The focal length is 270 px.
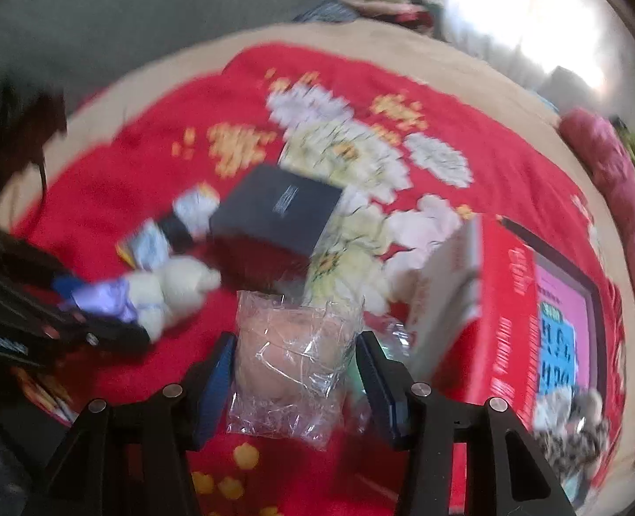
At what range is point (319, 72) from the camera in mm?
429

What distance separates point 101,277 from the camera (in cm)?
18.2

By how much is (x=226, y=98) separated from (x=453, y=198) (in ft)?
1.164

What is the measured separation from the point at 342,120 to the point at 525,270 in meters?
0.310

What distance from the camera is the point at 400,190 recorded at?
280 mm

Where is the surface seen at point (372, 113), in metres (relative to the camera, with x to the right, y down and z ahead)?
(0.089, -0.224, 0.375)

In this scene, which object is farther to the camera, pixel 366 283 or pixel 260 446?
pixel 366 283

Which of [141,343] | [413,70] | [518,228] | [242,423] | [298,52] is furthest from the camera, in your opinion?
[413,70]

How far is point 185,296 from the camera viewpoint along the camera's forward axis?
5.51 inches

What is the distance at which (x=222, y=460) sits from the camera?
12.6 centimetres

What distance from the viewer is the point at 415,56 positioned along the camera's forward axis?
0.691 m

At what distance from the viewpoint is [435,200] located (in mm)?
281

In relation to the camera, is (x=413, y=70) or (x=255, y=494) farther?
(x=413, y=70)

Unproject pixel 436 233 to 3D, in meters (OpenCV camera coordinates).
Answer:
(0.118, -0.025, 0.251)

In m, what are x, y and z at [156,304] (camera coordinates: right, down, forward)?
(-0.090, 0.025, 0.131)

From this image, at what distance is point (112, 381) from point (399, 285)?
23.4cm

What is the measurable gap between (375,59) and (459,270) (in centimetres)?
67.9

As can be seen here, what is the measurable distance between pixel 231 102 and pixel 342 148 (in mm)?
193

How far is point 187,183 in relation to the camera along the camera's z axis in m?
0.247

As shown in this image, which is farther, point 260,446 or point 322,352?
point 260,446

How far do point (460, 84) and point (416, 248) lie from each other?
70.3 cm

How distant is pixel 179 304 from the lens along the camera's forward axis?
0.458 ft

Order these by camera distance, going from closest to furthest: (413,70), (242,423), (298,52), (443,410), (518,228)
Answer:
(443,410) → (242,423) → (518,228) → (298,52) → (413,70)
